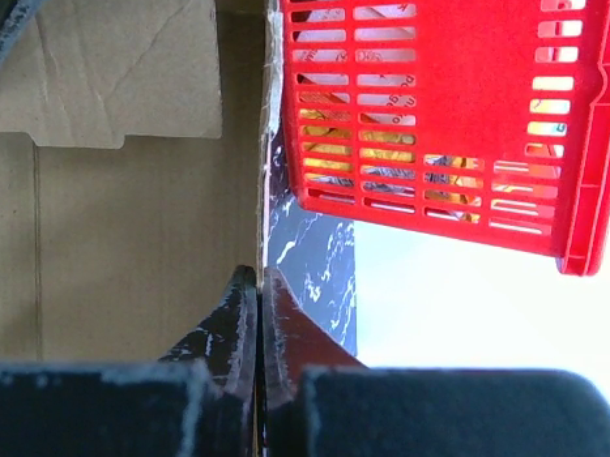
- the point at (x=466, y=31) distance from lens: 34.0 centimetres
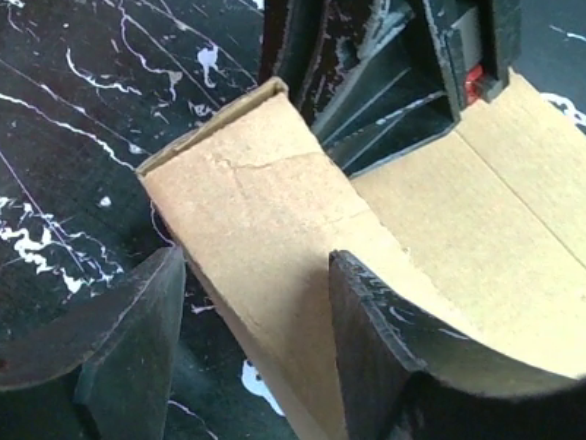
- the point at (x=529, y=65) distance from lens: 29.8 centimetres
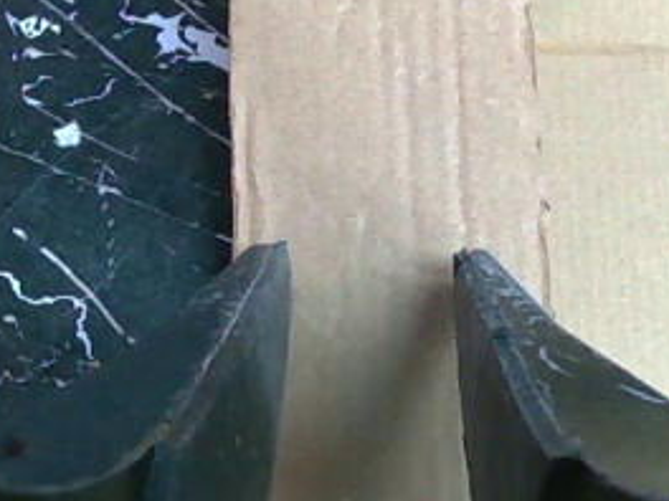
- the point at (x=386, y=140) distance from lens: 15.7 centimetres
